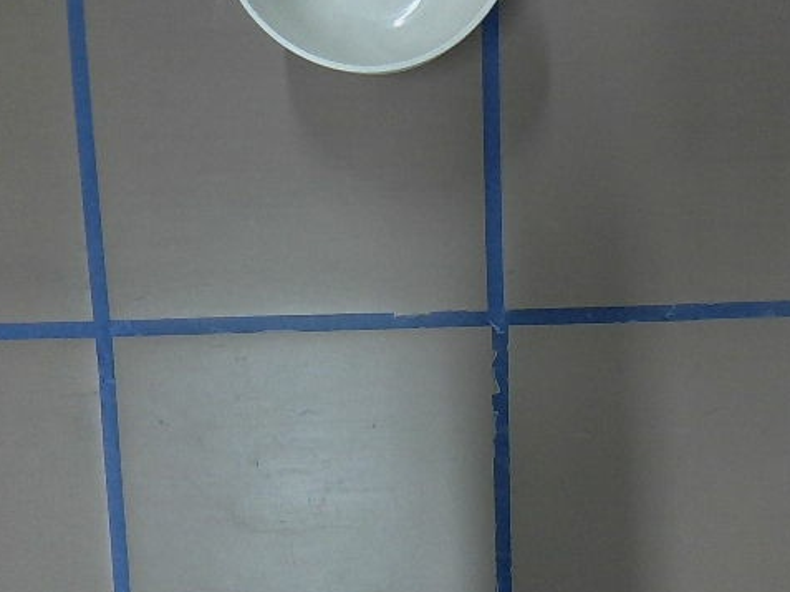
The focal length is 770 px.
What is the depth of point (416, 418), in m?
0.475
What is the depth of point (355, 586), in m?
0.487
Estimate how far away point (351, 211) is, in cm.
46.0
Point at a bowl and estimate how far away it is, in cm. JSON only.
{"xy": [356, 12], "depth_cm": 44.7}
